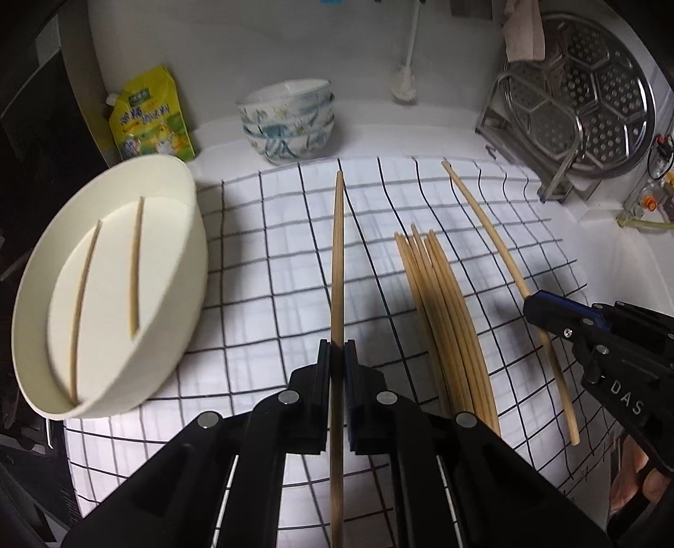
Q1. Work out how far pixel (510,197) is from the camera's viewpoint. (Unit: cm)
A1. 30.5

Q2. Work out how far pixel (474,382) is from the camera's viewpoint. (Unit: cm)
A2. 18.3

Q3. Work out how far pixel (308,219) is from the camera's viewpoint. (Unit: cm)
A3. 26.4

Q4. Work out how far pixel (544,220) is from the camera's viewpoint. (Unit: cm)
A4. 29.0

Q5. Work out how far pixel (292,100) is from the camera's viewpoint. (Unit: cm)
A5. 21.6

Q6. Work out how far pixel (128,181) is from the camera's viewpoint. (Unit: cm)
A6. 22.7

